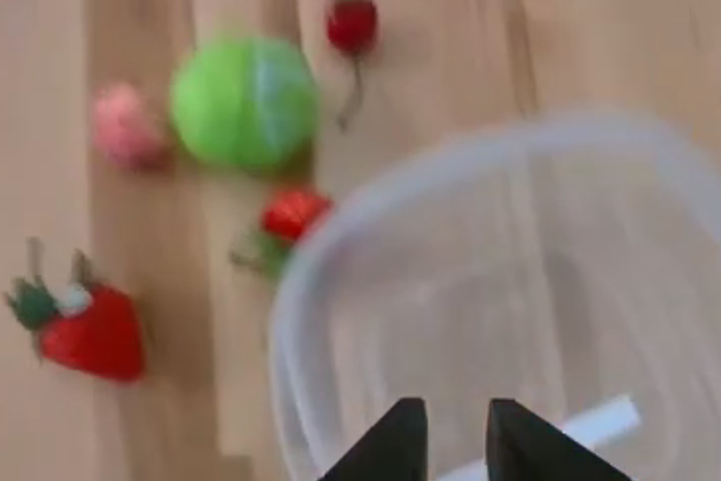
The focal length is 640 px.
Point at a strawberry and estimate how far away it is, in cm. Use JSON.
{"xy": [84, 325], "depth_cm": 21.7}
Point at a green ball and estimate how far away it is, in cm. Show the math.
Pixel: (242, 86)
Opposite edges: (171, 103), (317, 103)
Apparent size = 317 - 171 = 146 px
True size ≈ 5.3 cm
Depth = focal length * true size / apparent size = 640 * 5.3 / 146 = 23.2 cm
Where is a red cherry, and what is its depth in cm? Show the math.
Pixel: (353, 10)
Opposite edges: (327, 23), (377, 23)
Apparent size = 377 - 327 = 50 px
True size ≈ 2.0 cm
Depth = focal length * true size / apparent size = 640 * 2.0 / 50 = 25.6 cm
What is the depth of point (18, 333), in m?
0.233
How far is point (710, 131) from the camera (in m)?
0.277
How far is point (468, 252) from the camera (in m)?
0.256
